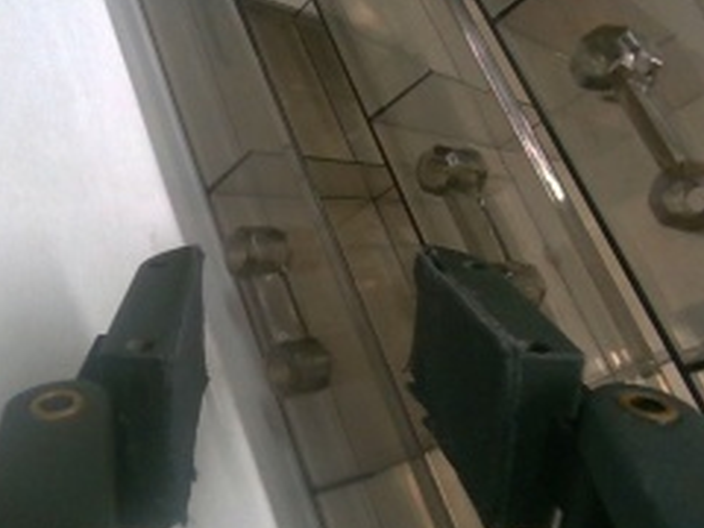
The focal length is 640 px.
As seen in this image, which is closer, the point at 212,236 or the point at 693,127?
the point at 693,127

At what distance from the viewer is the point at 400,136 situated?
140 millimetres

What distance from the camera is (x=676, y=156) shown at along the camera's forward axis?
0.344 feet

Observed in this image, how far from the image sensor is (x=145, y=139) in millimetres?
147

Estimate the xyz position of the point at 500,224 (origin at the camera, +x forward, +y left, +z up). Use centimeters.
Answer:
(12.6, -2.7, 0.8)

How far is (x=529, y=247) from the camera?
12.4 centimetres

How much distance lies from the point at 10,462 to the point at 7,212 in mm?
73

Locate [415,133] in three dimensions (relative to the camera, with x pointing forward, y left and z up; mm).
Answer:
(137, -13, 27)

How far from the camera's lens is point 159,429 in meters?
0.068

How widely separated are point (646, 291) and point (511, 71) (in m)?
0.046

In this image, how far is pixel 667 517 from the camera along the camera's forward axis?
0.187ft

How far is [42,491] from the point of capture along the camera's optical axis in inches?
2.05

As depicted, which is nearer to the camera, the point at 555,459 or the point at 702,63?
the point at 555,459

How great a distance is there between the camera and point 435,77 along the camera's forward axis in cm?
13.5

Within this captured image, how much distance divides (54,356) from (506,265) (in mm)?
84

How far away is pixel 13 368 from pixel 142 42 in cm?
9.8

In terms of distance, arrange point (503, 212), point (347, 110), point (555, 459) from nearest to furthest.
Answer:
point (555, 459), point (503, 212), point (347, 110)
